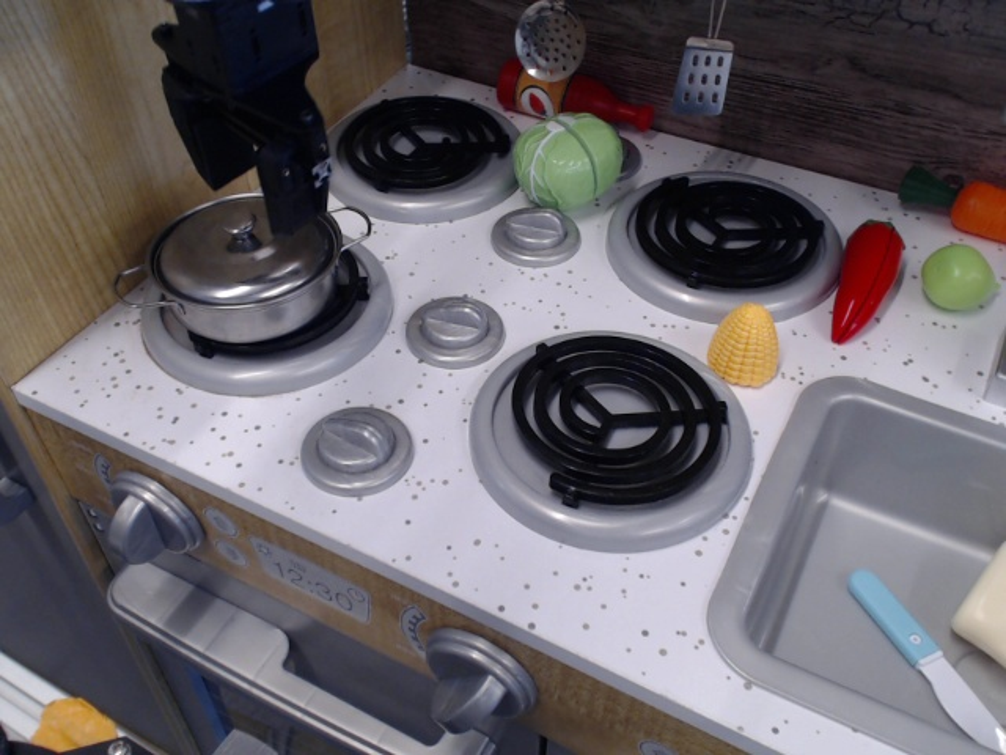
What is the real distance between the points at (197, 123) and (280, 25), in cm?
7.0
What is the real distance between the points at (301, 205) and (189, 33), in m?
0.082
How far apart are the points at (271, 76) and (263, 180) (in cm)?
4.2
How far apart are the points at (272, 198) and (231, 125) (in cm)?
3.9
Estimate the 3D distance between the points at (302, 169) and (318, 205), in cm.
4.0
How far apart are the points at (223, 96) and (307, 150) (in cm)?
4.1
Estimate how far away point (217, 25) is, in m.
0.357
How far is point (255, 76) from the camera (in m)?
0.382
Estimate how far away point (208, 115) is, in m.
0.424
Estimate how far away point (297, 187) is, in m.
0.411
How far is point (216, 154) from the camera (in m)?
0.439
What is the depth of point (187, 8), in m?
0.361
